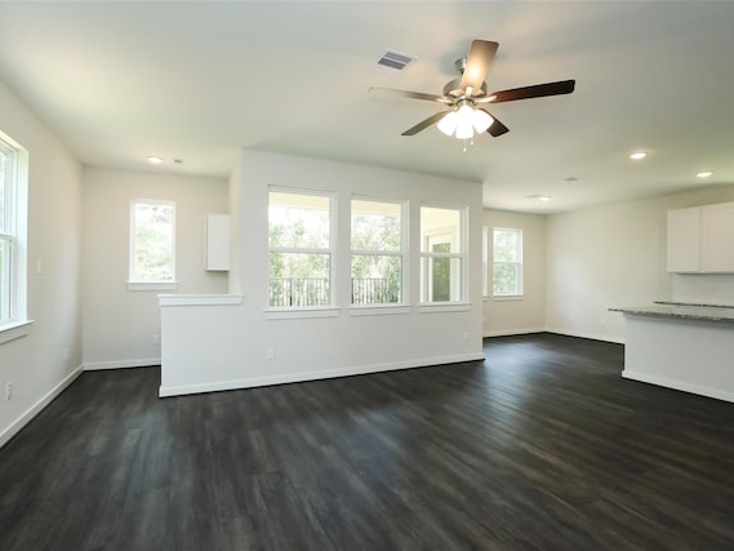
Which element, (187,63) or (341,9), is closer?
(341,9)

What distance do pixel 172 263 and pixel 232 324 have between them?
180 cm

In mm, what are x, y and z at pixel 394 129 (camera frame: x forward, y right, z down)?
(3595, 263, -1400)

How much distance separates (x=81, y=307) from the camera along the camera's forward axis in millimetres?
4854

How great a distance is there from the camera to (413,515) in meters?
2.00

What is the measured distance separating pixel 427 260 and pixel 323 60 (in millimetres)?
3453

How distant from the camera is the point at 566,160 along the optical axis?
14.8ft

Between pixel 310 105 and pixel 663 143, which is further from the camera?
pixel 663 143

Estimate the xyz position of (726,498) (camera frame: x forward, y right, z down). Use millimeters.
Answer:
(2136, 2068, 1282)

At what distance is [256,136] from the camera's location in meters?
3.81

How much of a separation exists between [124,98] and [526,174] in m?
4.70

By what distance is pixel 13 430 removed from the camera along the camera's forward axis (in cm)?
292

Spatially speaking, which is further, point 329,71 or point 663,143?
point 663,143

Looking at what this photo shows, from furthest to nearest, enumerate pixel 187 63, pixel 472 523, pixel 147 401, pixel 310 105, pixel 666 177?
1. pixel 666 177
2. pixel 147 401
3. pixel 310 105
4. pixel 187 63
5. pixel 472 523

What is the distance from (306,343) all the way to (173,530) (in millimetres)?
2708

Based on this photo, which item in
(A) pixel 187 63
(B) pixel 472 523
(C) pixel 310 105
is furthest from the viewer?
(C) pixel 310 105

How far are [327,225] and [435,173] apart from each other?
172 cm

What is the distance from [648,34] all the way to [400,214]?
330cm

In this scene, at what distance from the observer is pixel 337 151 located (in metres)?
4.27

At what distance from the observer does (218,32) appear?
7.10 ft

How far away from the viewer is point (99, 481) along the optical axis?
7.61 ft

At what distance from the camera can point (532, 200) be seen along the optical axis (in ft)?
22.7

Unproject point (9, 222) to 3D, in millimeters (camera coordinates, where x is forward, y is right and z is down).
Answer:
(3115, -2957, -437)
